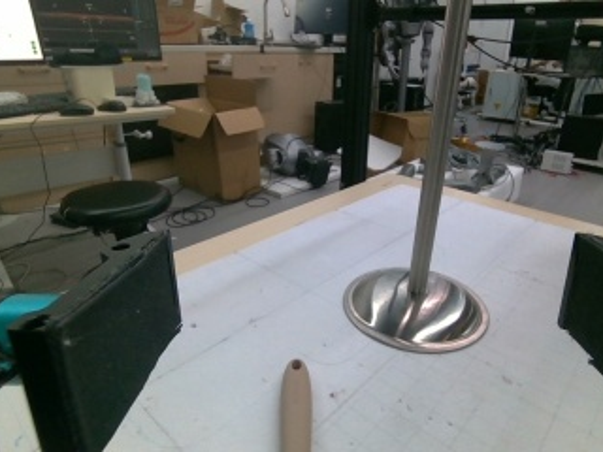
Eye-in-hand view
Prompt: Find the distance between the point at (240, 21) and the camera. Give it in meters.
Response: 3.295 m

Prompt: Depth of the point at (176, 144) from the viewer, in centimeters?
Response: 261.5 cm

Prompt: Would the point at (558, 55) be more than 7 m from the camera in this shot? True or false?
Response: false

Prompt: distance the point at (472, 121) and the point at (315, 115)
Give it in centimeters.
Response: 215.7 cm

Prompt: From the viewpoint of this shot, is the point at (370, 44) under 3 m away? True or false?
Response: true

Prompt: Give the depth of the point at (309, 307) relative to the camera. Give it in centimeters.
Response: 42.3 cm

